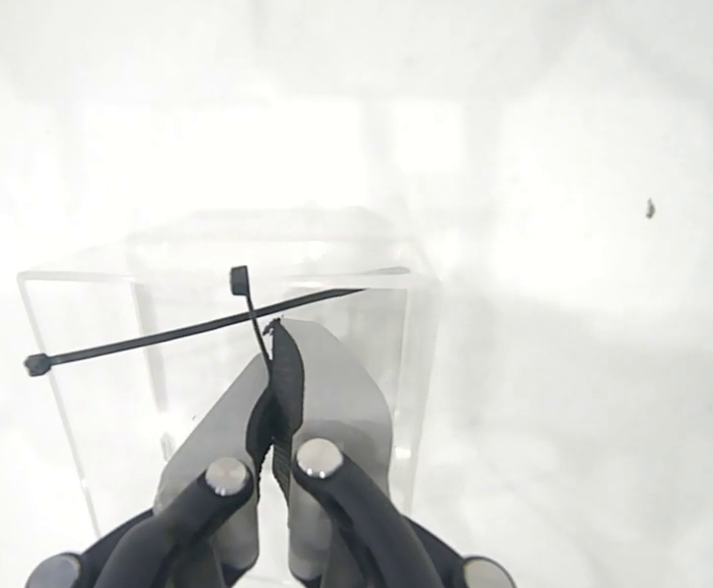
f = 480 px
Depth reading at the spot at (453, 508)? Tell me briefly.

Depth: 156 millimeters.

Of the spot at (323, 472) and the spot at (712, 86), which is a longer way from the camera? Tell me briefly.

Farther: the spot at (712, 86)

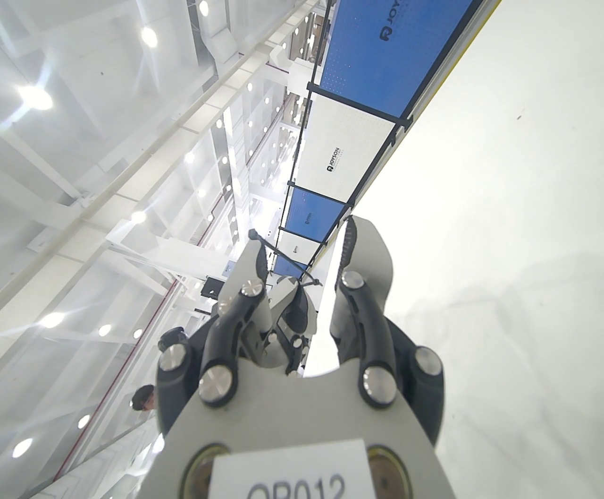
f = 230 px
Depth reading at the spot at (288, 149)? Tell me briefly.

Depth: 8993 millimeters.

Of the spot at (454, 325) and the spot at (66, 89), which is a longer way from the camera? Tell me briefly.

Farther: the spot at (66, 89)

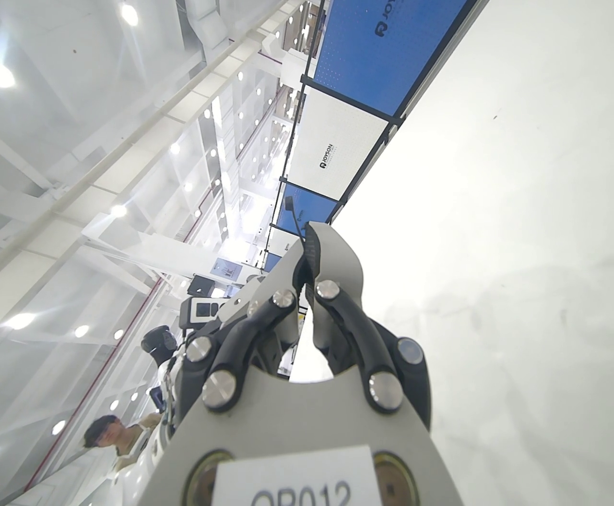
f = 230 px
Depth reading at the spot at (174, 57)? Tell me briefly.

Depth: 6713 millimeters.

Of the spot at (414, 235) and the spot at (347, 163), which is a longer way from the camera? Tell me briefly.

Farther: the spot at (347, 163)

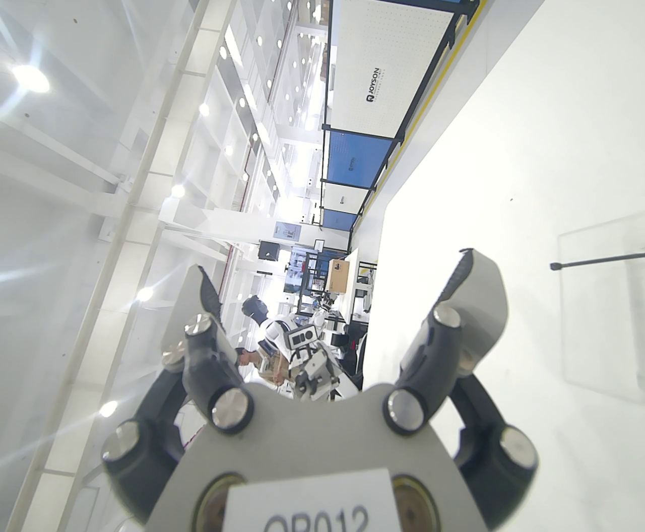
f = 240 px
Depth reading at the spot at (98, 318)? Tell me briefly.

Depth: 3171 millimeters.

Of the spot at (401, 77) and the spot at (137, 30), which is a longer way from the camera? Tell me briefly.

Farther: the spot at (137, 30)

